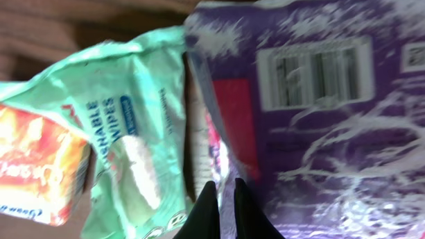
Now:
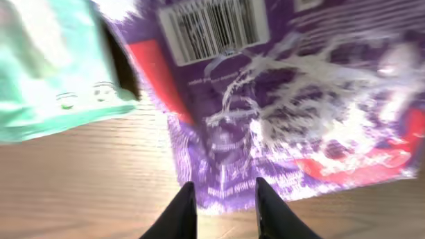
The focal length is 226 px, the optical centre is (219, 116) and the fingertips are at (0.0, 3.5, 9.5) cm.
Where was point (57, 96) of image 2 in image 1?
[146, 231]
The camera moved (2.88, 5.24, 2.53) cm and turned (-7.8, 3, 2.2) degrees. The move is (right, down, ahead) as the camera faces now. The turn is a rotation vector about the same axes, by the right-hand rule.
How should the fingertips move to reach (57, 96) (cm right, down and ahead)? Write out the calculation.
In image 1: (146, 231)
Lens distortion: small
Corrected for the turn = (146, 231) rotated by (7.8, -3, -2.2) degrees = (141, 199)
Parallax in y = 199 - 96 = 103 px
Pixels from centre = 199 - 116 = 83 px
Depth = (focal length * move down - pixels from centre * move ahead) / parallax = (226 * 5.24 - 83 * 2.53) / 103 = (1184.24 - 209.99) / 103 = 974.25 / 103 = 9.5 cm
Right of the camera ≈ -7.0 cm
Down from the camera ≈ -0.9 cm
From the fingertips = (right, down, depth) - fingertips = (-7.0, -0.9, 9.5) - (0.0, 3.5, 9.5) = (-7.0, -4.4, 0.0) cm
Between the fingers? no
